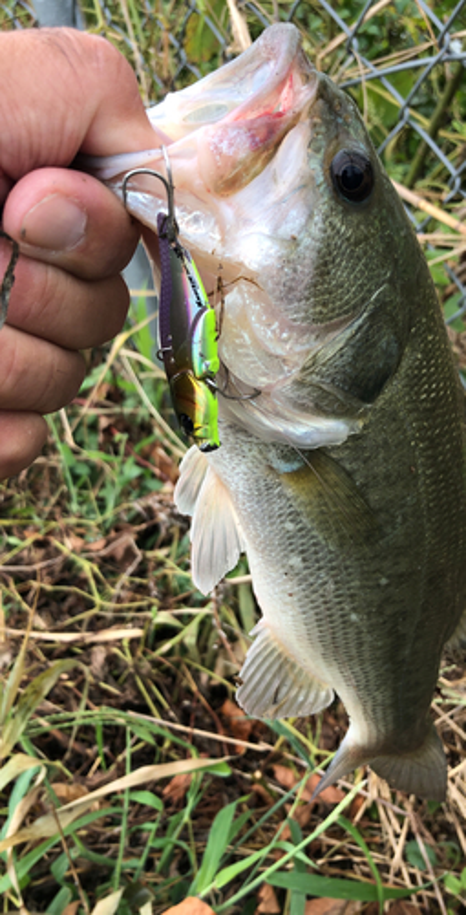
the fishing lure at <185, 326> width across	0.5 in
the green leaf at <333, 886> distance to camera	14.8 in
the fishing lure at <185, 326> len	3.0 in
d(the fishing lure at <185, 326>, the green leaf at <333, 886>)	11.3 in
